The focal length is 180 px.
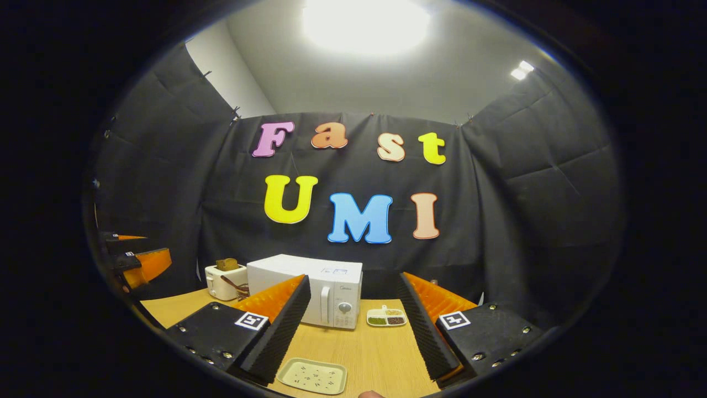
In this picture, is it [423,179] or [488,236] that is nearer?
[488,236]

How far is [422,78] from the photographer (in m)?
1.609

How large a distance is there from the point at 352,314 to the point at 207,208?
1177 mm

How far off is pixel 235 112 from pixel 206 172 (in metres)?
0.711

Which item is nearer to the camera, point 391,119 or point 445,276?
point 445,276

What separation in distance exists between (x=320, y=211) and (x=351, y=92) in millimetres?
2119

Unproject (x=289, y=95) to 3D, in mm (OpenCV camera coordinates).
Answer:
(-980, -1850, 2113)

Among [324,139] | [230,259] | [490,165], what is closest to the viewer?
[230,259]

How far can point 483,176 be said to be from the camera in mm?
880

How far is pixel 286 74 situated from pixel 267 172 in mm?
1937

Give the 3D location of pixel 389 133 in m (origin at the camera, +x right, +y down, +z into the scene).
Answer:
(0.245, -0.541, 1.122)

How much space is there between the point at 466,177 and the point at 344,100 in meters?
2.156

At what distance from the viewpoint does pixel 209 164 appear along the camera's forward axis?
0.979 m

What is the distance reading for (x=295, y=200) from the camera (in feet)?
3.257

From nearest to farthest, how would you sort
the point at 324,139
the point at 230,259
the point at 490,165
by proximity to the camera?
the point at 230,259, the point at 490,165, the point at 324,139

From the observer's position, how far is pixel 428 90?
1784 millimetres

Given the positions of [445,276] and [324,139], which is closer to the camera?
[445,276]

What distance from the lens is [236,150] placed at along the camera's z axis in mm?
1079

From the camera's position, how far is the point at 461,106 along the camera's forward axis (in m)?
1.881

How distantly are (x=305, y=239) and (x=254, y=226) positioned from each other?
333 millimetres

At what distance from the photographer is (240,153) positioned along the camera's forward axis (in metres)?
1.069

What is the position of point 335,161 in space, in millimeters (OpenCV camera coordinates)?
(-111, -289, 1055)

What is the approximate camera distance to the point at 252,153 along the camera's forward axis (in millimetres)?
1069
